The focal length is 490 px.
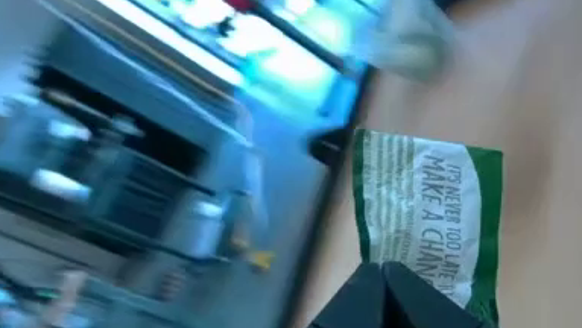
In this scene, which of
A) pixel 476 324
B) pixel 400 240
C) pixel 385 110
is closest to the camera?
pixel 476 324

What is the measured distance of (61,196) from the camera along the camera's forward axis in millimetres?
2769

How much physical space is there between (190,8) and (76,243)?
1970 mm

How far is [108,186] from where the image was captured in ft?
10.015

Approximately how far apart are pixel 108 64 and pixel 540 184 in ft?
13.565

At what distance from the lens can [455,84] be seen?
0.509 m

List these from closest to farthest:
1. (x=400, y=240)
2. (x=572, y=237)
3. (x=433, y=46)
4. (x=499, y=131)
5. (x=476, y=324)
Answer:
(x=476, y=324)
(x=400, y=240)
(x=572, y=237)
(x=499, y=131)
(x=433, y=46)

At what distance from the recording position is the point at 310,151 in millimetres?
688

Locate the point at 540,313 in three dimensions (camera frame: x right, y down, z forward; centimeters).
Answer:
(15.9, 9.5, 29.3)

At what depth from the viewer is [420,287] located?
0.086 metres

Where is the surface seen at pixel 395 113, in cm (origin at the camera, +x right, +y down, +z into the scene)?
(12.7, -6.1, 58.7)

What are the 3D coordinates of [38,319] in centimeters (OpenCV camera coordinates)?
(-150.8, 94.1, 302.6)

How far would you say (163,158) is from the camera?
12.331 feet

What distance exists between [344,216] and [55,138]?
2.768 meters

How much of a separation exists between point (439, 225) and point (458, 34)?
486mm

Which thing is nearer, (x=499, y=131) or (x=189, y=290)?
(x=499, y=131)

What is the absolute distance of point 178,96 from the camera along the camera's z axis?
13.746ft

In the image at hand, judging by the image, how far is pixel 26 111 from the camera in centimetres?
293.7

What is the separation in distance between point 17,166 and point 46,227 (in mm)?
1357

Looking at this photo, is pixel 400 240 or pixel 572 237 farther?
pixel 572 237

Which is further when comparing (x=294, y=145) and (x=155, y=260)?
(x=155, y=260)

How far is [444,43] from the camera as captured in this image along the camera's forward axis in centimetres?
52.4

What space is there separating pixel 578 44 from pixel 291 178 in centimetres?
264.6
